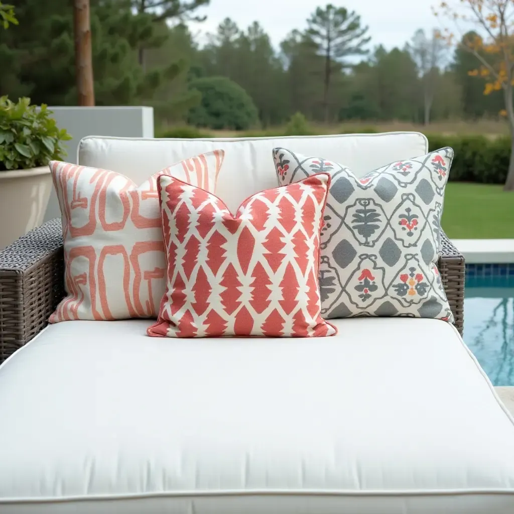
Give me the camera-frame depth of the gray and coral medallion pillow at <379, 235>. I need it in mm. Estimated at 2784 mm.
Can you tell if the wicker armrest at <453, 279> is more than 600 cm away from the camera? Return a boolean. false
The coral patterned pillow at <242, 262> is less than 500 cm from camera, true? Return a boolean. true
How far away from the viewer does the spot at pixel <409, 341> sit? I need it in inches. Roughly 103.5 in from the viewpoint.
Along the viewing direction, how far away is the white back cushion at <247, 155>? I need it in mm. Around 3025 mm.
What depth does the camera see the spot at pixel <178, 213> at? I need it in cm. 271.0 cm.
